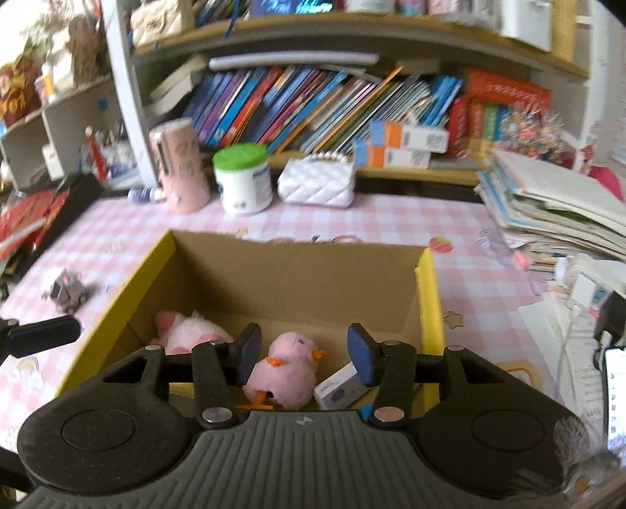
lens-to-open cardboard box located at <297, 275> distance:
259 millimetres.
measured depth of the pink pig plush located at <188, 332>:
229 millimetres.
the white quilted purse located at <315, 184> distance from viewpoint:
461 millimetres.
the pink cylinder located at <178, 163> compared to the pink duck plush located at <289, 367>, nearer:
The pink duck plush.
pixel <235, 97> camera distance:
519 millimetres.
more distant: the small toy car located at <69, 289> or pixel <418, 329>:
The small toy car located at <69, 289>.
